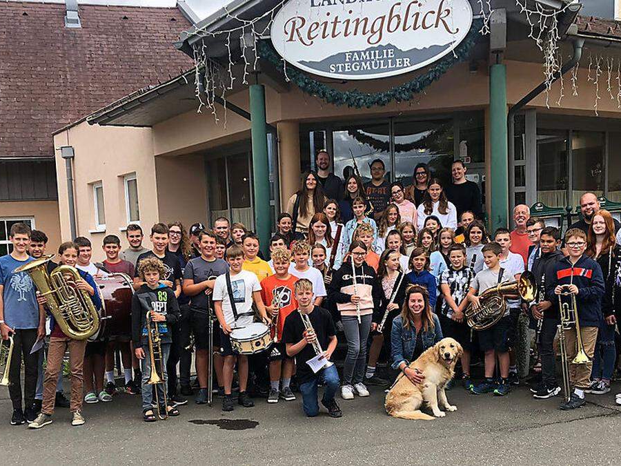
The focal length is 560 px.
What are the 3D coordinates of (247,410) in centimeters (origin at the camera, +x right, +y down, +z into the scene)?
(-61, 171, 547)

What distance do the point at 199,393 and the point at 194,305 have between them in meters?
0.92

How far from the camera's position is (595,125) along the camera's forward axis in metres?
9.87

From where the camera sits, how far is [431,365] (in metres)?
4.99

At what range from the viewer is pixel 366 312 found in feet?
18.7

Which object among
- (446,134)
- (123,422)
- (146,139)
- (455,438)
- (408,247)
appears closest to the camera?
(455,438)

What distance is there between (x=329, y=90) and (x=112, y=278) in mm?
3386

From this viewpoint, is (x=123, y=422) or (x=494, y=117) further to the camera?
(x=494, y=117)

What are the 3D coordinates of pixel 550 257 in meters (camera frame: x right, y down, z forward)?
(2.30, 0.24, 5.29)

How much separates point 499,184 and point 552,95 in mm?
2579

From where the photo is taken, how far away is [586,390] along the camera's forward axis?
17.3 feet

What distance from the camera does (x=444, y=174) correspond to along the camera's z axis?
9016 mm

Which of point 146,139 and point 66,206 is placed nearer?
point 146,139

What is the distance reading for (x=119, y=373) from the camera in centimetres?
705

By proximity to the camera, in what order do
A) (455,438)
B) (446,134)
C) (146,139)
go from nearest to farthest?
1. (455,438)
2. (446,134)
3. (146,139)

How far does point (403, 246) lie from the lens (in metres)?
6.35

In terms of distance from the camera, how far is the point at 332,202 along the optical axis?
7.18 m

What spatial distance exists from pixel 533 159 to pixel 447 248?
3.47 meters

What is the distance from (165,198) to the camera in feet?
41.7

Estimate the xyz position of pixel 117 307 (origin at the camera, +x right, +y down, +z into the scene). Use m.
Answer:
(-1.83, 0.71, 5.45)

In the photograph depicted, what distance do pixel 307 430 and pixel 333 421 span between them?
30 cm

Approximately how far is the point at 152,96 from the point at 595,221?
281 inches
